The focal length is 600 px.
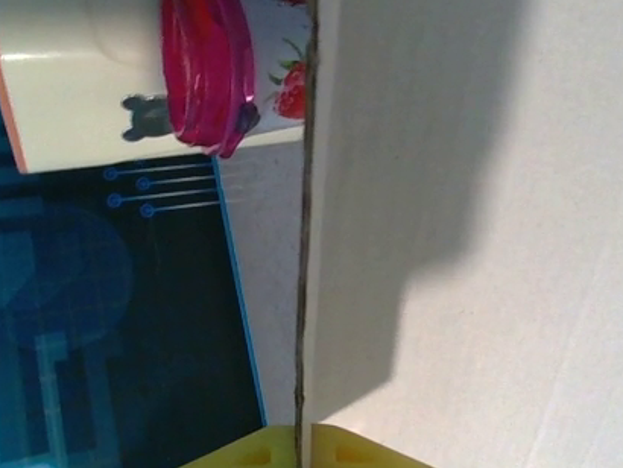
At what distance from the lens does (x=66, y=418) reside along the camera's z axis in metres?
0.677

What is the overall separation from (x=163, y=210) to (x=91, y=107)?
1.443 feet

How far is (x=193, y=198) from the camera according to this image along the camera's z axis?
2.603 feet

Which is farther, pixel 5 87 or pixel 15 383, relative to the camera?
pixel 15 383

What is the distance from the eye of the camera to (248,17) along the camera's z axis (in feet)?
0.850

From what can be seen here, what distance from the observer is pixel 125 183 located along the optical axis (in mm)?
768

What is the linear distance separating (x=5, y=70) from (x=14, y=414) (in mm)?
494

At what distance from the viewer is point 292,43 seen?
0.884 feet

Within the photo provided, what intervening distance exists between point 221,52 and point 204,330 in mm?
548

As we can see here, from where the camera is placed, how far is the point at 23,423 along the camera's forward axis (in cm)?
66.1

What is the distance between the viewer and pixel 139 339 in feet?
2.381

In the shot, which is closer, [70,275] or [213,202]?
[70,275]

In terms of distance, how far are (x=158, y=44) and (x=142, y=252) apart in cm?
46.3

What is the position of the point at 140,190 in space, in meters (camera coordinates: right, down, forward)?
(-0.224, -0.057, 0.772)

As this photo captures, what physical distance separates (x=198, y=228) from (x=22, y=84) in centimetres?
48.0

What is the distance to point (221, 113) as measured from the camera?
10.67 inches

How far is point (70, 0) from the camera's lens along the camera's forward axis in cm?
31.3

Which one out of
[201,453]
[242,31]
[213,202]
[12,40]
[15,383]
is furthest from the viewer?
[213,202]

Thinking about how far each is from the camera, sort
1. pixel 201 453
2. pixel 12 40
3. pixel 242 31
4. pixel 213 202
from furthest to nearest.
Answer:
pixel 213 202 → pixel 201 453 → pixel 12 40 → pixel 242 31

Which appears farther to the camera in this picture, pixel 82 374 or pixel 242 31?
pixel 82 374

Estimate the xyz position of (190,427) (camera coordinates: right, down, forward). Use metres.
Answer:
(-0.148, 0.236, 0.720)

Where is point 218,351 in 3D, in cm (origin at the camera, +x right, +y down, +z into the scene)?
(-11.9, 15.0, 75.4)

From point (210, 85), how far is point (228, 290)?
21.23 inches
